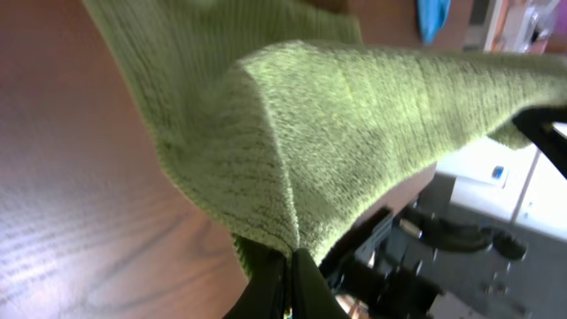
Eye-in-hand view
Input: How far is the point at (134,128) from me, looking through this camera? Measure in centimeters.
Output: Approx. 20.8 cm.
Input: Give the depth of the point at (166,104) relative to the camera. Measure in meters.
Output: Approx. 0.211 m.
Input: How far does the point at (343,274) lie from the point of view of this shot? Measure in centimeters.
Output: Approx. 48.7 cm.
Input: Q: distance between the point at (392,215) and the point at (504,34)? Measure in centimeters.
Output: Approx. 88.0 cm.
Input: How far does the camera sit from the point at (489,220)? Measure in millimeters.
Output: Approx. 3175 mm.
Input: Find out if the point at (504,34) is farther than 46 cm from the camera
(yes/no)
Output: Yes.
